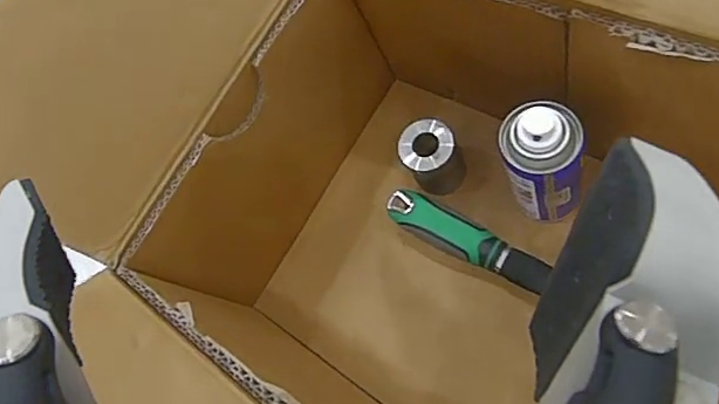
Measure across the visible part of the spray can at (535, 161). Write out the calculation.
Real size ≈ 4.3 cm
Edges: (502, 161), (582, 161)
Size in the image = 582 - 502 = 80 px
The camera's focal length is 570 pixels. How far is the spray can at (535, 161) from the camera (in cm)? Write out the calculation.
Distance = focal length · real size / size in the image = 570 · 4.3 / 80 = 30.6 cm
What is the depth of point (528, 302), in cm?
36.4
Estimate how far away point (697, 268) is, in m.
0.080
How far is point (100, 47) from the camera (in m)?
0.296
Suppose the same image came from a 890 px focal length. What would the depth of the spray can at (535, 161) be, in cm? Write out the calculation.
Distance = focal length · real size / size in the image = 890 · 4.3 / 80 = 47.8 cm
